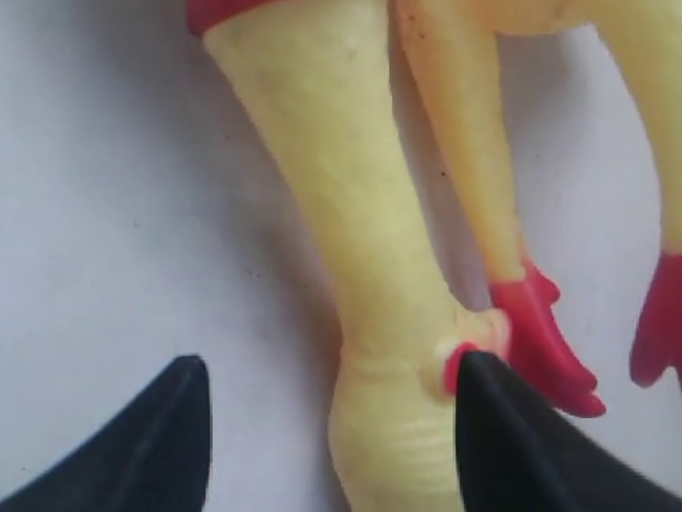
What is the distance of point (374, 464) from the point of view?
16.6 centimetres

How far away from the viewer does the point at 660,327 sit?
149 millimetres

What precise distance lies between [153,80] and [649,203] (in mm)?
172

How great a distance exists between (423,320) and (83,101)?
99mm

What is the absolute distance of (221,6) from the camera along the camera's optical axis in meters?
0.13

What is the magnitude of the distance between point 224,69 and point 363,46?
0.03 meters

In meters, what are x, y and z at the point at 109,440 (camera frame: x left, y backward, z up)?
(0.030, -0.089, -0.024)

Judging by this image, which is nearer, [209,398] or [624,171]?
[209,398]

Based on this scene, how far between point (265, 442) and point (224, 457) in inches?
0.45

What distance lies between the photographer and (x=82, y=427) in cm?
16.9

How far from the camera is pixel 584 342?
0.751 feet

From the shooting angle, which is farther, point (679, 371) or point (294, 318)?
point (294, 318)

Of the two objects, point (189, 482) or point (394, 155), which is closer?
point (189, 482)

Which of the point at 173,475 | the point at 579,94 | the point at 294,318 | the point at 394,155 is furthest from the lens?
the point at 579,94

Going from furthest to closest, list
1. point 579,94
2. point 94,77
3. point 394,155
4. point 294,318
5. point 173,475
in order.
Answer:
1. point 579,94
2. point 294,318
3. point 94,77
4. point 394,155
5. point 173,475

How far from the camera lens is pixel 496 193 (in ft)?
0.57

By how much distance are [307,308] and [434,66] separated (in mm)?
74

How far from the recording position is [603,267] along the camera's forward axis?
232 millimetres

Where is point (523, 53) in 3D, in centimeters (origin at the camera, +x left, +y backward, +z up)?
(-5.9, -21.9, 6.6)

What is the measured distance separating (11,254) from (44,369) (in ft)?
0.09

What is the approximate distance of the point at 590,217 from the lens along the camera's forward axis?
0.23 meters

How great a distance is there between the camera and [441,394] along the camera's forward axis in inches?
6.33

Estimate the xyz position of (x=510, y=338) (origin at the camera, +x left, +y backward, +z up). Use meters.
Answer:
(-0.043, -0.175, -0.021)
